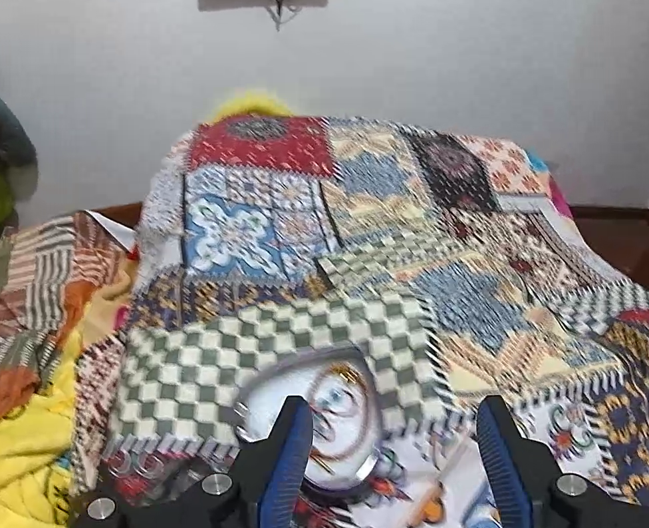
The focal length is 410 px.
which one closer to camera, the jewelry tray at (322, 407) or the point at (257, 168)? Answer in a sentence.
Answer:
The jewelry tray at (322, 407) is closer to the camera.
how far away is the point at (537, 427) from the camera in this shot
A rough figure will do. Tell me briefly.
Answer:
9 in.
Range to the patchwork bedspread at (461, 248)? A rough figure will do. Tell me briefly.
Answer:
About 18 in.
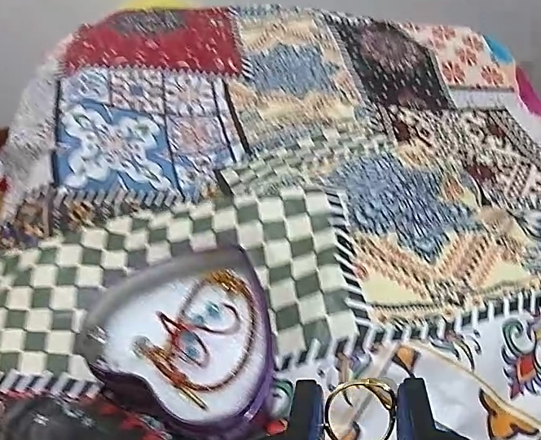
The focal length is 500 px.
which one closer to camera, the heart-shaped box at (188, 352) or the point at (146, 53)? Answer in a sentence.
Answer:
The heart-shaped box at (188, 352) is closer to the camera.
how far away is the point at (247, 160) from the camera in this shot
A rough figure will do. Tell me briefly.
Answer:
21 in.
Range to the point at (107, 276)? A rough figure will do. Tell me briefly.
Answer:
About 12 in.
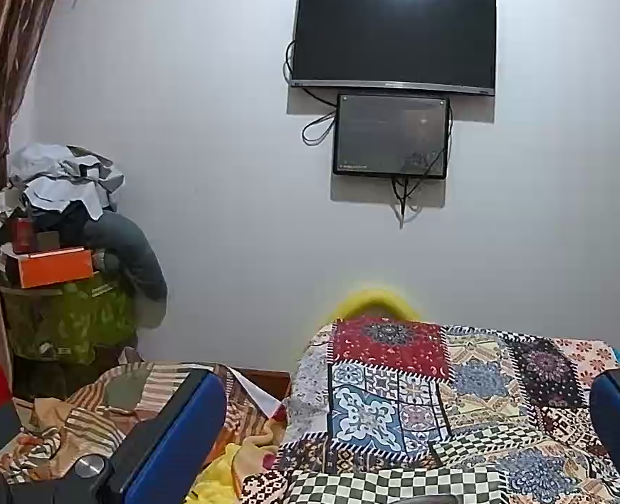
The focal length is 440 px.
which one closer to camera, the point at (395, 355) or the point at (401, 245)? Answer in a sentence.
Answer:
The point at (395, 355) is closer to the camera.
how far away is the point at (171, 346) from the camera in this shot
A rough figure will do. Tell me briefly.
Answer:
71 in.
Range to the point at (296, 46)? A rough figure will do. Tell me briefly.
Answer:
About 58 in.
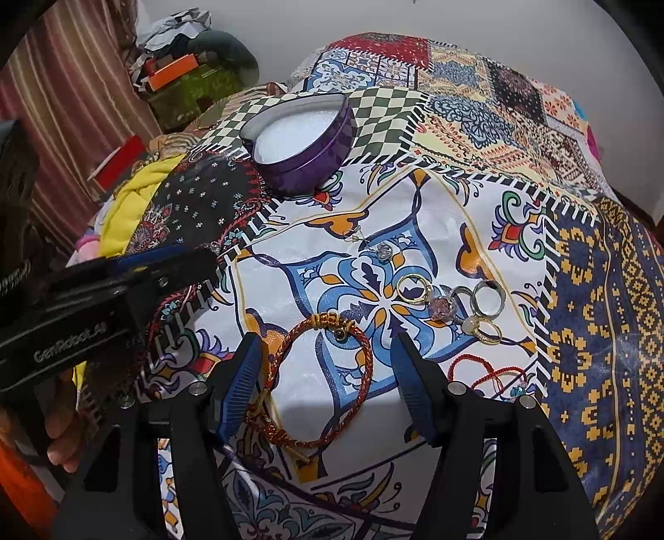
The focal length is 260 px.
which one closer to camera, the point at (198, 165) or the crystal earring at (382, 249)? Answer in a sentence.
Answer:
The crystal earring at (382, 249) is closer to the camera.
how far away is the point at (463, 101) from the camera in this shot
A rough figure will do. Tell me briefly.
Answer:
7 in.
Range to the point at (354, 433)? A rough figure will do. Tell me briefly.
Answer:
About 4 in.
